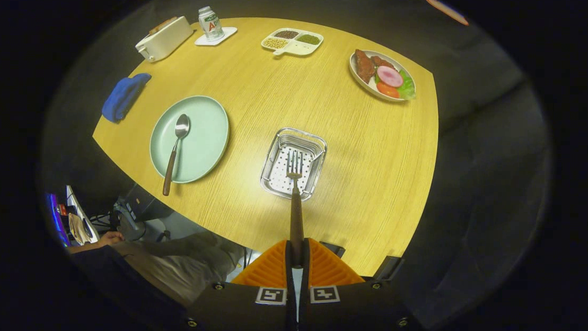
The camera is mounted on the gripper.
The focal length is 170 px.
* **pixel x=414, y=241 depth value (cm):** 29.2
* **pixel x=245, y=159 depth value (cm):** 34.1
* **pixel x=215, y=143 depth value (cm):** 33.7
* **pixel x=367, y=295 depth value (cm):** 5.2
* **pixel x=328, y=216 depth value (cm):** 31.7
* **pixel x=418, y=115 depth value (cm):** 38.1
